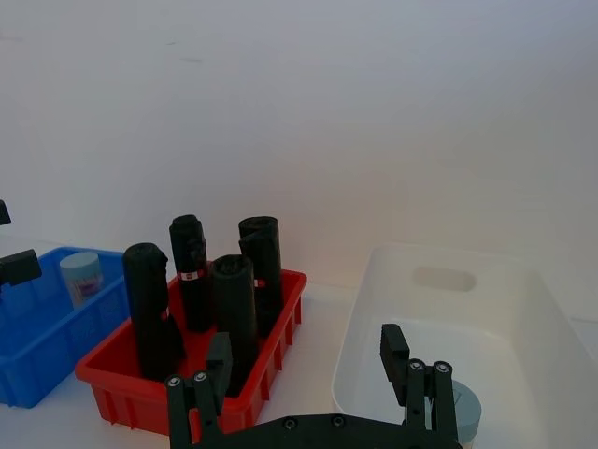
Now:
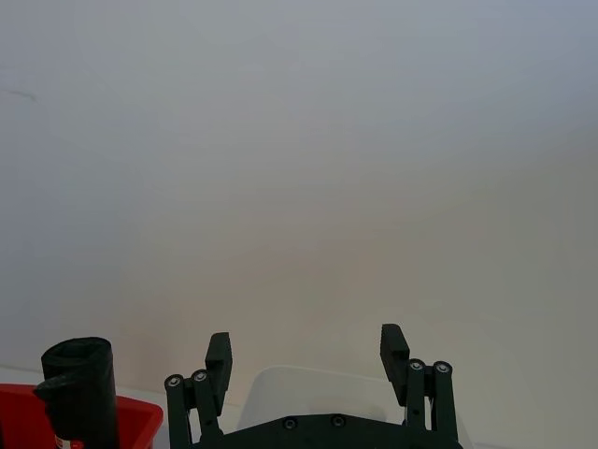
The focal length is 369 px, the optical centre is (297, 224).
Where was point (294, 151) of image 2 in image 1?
[395, 78]
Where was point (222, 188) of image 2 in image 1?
[339, 115]
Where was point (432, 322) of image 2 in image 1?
[514, 213]
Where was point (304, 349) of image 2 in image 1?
[405, 240]
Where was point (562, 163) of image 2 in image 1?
out of view
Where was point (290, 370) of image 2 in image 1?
[397, 247]
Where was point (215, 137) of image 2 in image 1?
[332, 75]
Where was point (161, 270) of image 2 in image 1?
[293, 184]
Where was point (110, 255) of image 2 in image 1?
[256, 175]
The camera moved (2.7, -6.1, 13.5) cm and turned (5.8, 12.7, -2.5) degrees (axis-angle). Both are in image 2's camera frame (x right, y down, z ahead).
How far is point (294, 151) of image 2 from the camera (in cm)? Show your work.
In image 1: (395, 78)
Lens distortion: small
With the camera's turn undone = (395, 78) rotated by (-5.8, -12.7, 2.5) degrees = (314, 126)
Disparity in y = 126 - 151 = -25 px
Pixels from centre = 126 - 224 = -98 px
Depth = (focal length * move down - pixels from centre * move ahead) / disparity = (369 * (-6.1) - (-98) * 13.5) / (-25) = (-2250.9 - (-1323)) / (-25) = -927.9 / (-25) = 37.1 cm
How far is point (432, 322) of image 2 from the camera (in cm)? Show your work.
In image 1: (514, 213)
Lens distortion: small
With the camera's turn undone = (514, 213) rotated by (-5.8, -12.7, 2.5) degrees = (415, 257)
Disparity in y = 257 - 322 = -65 px
Pixels from centre = 257 - 224 = 33 px
Depth = (focal length * move down - pixels from centre * move ahead) / disparity = (369 * (-6.1) - 33 * 13.5) / (-65) = (-2250.9 - 445.5) / (-65) = -2696.4 / (-65) = 41.5 cm
